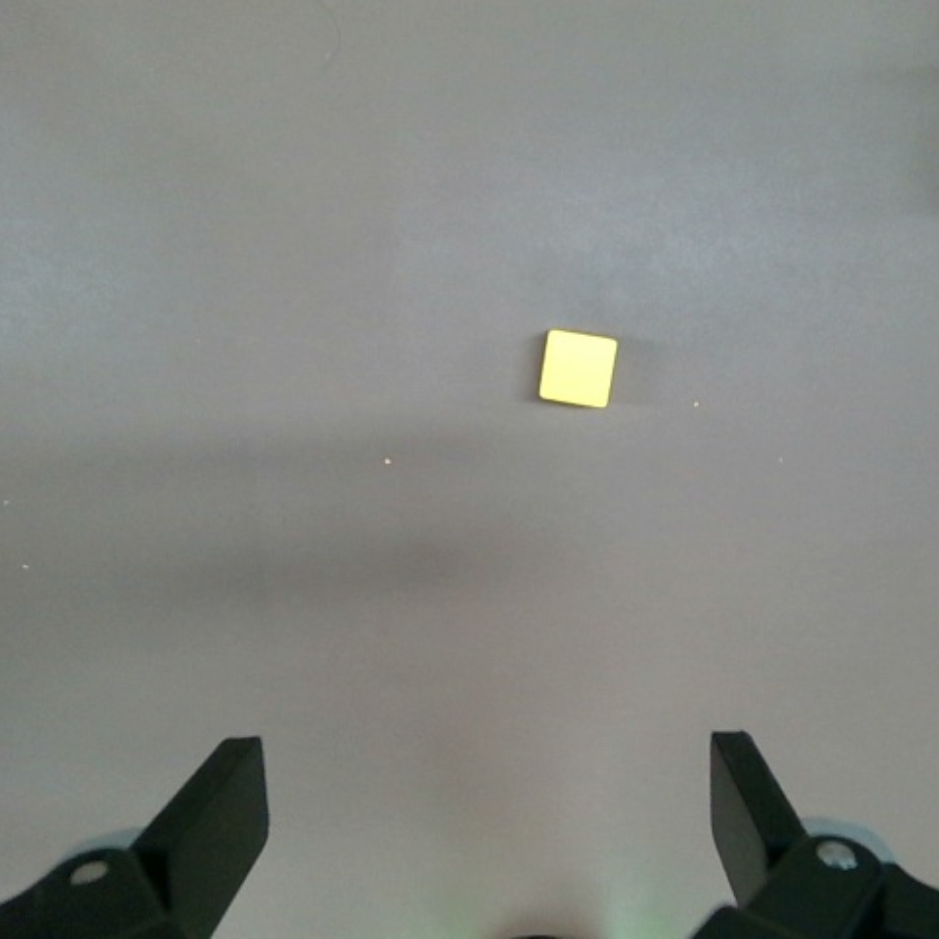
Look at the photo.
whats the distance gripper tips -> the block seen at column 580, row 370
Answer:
About 0.413 m
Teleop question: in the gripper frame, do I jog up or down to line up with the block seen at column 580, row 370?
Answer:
Up
